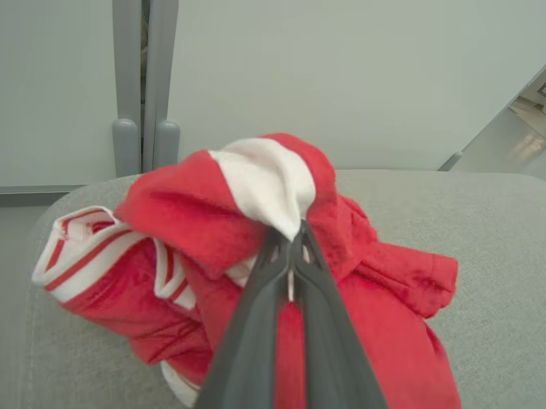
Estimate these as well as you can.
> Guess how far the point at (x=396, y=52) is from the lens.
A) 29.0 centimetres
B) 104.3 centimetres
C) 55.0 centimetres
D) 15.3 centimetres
C
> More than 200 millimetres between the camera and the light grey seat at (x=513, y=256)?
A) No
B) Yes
B
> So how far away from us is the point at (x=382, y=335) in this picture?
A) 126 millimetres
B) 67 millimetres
A
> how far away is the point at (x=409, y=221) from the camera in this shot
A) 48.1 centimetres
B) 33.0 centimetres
B
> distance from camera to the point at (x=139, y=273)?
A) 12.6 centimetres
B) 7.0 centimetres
A
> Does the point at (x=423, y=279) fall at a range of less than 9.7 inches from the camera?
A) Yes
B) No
A
